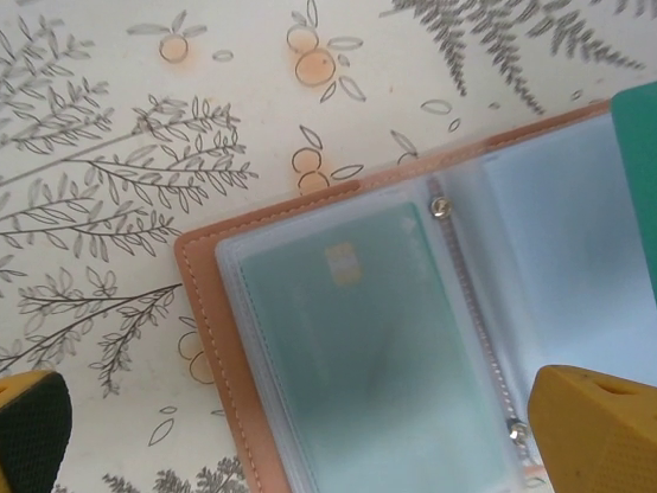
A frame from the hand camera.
> What's the distance between the gripper's fingertips and the green card at column 355, row 331?
~0.042 m.
